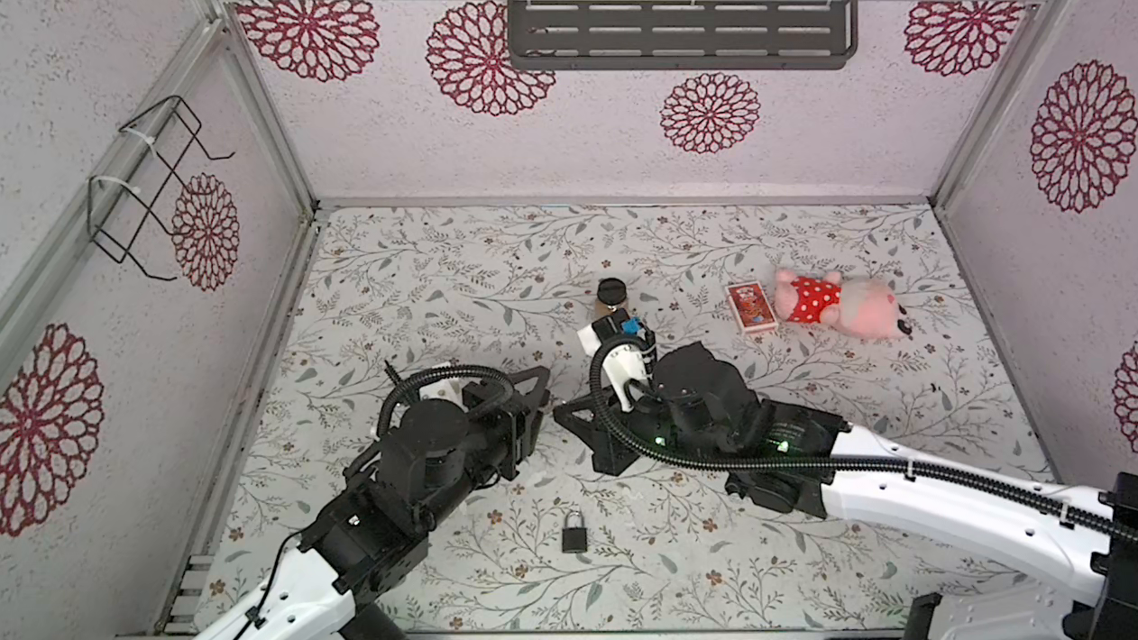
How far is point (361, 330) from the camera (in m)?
1.061
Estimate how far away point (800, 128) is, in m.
1.169
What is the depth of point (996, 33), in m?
1.032
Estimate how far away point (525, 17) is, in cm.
94.6
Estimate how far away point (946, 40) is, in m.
1.042
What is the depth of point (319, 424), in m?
0.957
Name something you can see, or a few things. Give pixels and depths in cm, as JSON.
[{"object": "red playing card box", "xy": [749, 302], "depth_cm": 107.0}, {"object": "black padlock", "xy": [572, 539], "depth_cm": 85.0}, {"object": "pink plush toy", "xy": [868, 308], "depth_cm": 100.8}]
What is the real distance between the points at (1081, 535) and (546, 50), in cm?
89.2
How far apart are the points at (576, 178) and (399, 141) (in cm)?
32.1
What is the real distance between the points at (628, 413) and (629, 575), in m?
0.311
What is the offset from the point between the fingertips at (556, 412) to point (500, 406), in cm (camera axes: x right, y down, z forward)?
-5.1, -2.0, -6.7
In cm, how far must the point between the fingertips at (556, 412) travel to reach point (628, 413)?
10.8
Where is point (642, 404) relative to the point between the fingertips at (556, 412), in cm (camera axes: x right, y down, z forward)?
8.6, -2.4, -7.6
